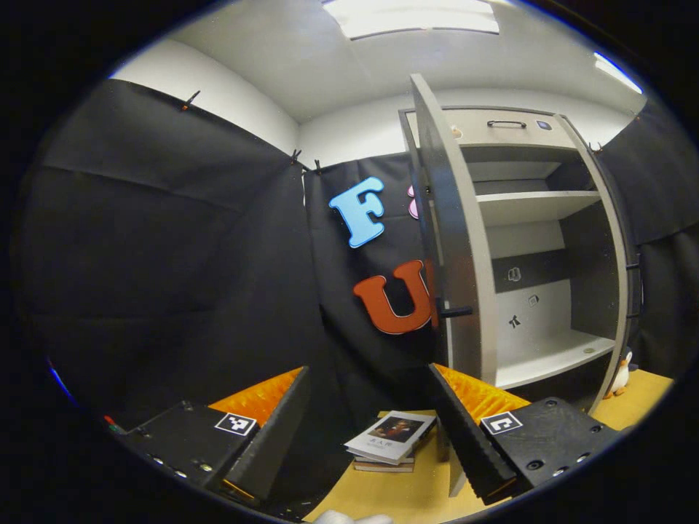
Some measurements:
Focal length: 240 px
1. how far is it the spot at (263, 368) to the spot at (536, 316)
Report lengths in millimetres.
882 mm
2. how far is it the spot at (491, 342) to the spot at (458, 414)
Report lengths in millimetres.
92 mm
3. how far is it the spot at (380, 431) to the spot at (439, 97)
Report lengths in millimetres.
2251 mm
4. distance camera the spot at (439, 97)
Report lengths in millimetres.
1285 mm
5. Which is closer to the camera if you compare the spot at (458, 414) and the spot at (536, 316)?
the spot at (458, 414)
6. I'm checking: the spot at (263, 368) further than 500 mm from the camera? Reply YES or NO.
YES
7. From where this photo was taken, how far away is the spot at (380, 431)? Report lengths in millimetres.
472 mm
